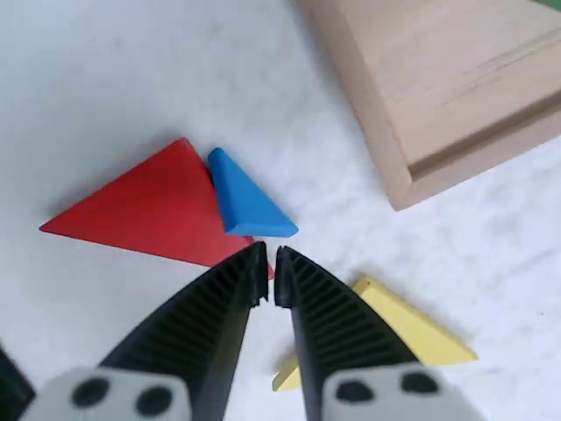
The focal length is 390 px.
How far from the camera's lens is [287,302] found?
0.119 meters

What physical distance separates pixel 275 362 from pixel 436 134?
4.94 inches

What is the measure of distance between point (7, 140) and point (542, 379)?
0.265 m

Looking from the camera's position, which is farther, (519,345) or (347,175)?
(519,345)

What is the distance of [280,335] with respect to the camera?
7.23 inches

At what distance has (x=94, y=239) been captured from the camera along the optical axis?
0.531 ft

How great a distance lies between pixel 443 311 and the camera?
0.184 meters

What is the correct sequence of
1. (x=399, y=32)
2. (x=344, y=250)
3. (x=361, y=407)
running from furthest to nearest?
(x=344, y=250), (x=399, y=32), (x=361, y=407)

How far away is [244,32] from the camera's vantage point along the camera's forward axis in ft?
0.492

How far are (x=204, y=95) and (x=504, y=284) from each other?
0.156 m

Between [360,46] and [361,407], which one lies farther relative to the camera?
[360,46]

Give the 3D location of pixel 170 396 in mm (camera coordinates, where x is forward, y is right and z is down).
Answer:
(74, -22, 34)

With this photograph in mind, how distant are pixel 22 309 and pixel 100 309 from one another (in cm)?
3.4

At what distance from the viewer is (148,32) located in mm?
149

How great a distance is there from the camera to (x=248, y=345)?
184 mm

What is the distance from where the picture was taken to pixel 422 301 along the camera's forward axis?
183 millimetres

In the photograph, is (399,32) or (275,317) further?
(275,317)

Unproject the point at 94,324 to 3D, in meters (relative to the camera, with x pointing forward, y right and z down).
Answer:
(0.179, -0.088, 0.051)

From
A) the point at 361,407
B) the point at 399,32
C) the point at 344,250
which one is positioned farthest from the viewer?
the point at 344,250

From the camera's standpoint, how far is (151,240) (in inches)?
6.50

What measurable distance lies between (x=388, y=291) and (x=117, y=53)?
0.149 m

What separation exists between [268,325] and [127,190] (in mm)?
86

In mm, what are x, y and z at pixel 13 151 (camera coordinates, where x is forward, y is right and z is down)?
(158, -110, -24)
